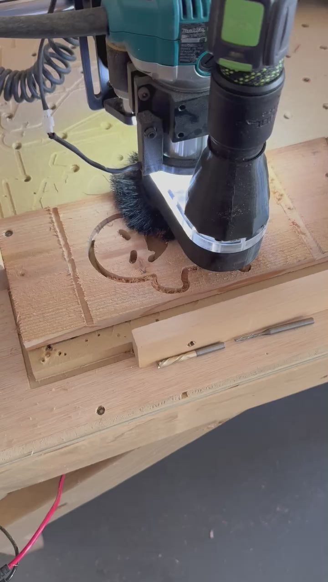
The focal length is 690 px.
Input: depth of the black power cord @ 92,162
Tell me briefly.
Output: 23.8 in from the camera.
Input: If you stretched a string from the black power cord @ 92,162 straight to the red wire @ 40,526, how long would it be? Tell me briefly.
Output: They're about 13.8 in apart.
